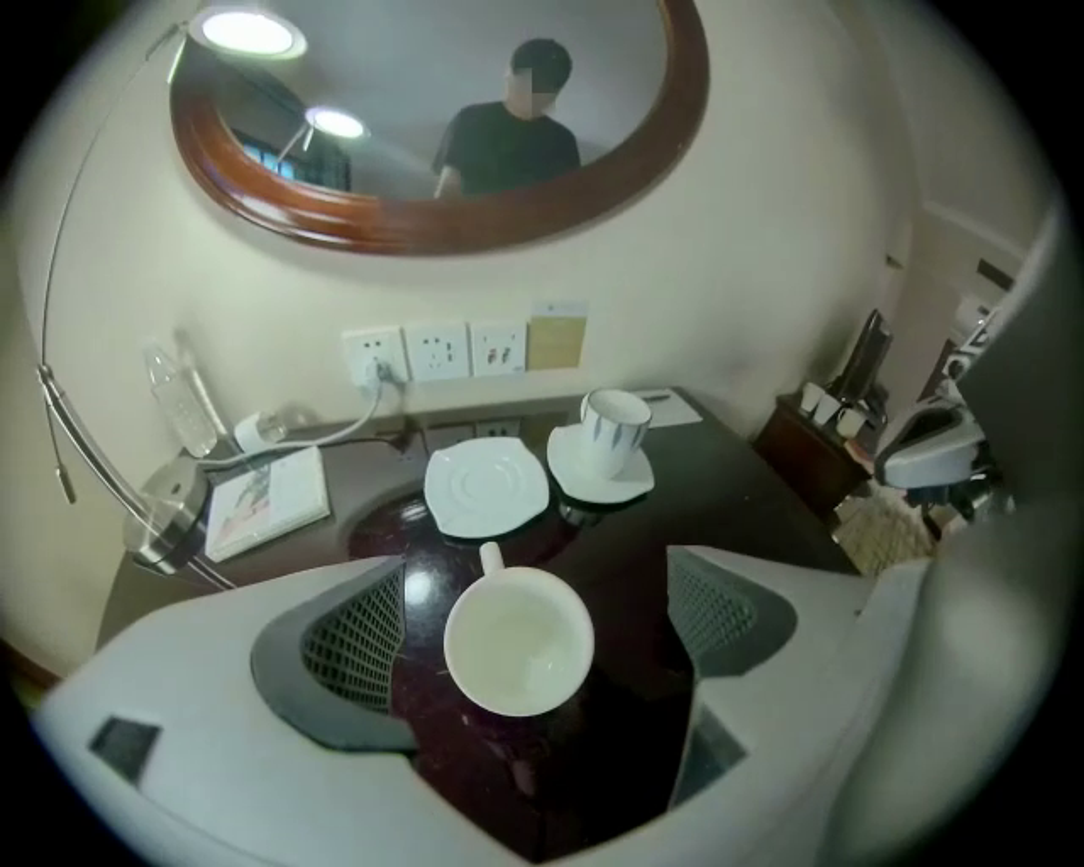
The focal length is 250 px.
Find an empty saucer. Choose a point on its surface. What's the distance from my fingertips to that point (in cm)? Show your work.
Where the fingertips would meet: at (555, 545), depth ≈ 11.0 cm
Empty saucer: at (486, 485), depth ≈ 29.7 cm
Ahead = object depth - fingertip depth = 29.7 - 11.0 = 18.7 cm
Right of the fingertips ≈ -6.8 cm
Down from the fingertips ≈ 1.4 cm
Straight-line distance = √(ahead² + right² + down²) = √(18.7² + (-6.8)² + 1.4²) = 19.9 cm
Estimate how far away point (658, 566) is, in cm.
23.9
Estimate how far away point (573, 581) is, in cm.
22.4
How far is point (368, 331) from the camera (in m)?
0.316
